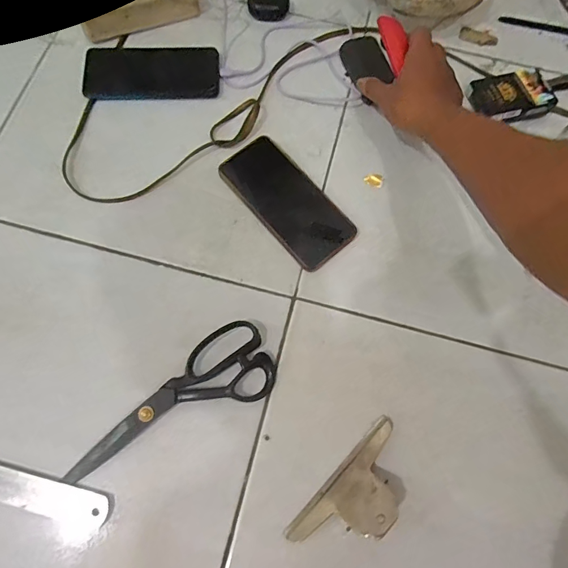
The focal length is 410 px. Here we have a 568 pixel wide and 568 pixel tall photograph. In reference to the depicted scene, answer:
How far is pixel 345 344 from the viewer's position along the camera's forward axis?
0.44 meters

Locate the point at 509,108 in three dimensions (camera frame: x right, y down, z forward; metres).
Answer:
(0.276, -0.215, 0.507)

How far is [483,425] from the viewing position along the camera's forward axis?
16.40 inches

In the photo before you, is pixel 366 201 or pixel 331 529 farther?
pixel 366 201

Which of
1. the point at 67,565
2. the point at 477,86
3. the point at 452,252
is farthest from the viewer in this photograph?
the point at 477,86

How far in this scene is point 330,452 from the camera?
0.40 m

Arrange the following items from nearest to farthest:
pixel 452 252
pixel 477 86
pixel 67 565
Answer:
pixel 67 565 → pixel 452 252 → pixel 477 86

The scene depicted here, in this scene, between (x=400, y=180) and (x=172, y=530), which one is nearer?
(x=172, y=530)

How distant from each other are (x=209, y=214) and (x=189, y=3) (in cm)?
29.5

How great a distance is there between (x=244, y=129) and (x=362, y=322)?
27.0 centimetres

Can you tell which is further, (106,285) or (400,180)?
(400,180)

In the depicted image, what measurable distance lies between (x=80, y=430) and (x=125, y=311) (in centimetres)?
12.4

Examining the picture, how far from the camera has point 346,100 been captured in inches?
20.95

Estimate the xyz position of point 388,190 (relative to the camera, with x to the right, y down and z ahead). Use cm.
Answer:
(12.4, -11.2, 49.3)

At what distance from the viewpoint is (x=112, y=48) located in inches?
21.06

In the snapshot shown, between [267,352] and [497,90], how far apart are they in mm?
427

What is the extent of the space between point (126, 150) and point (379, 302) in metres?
0.35

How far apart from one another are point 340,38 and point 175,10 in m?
0.22

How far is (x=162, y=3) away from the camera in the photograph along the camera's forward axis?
0.53 metres

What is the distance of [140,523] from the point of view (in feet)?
1.26

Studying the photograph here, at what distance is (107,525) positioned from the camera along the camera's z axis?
0.38 metres

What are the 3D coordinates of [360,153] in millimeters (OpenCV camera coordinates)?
(95, -161, 512)

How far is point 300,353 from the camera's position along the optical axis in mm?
436
